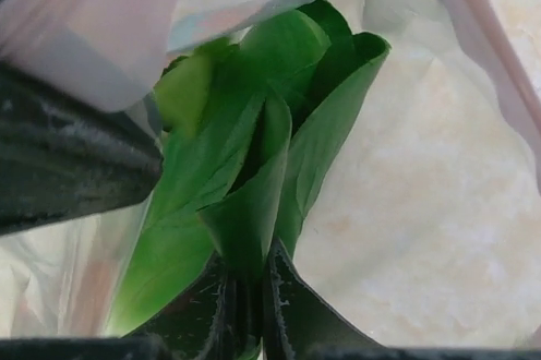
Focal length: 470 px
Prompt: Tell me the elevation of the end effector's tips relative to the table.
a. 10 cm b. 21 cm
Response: b.

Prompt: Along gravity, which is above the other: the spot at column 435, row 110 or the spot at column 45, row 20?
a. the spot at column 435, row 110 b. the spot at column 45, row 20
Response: b.

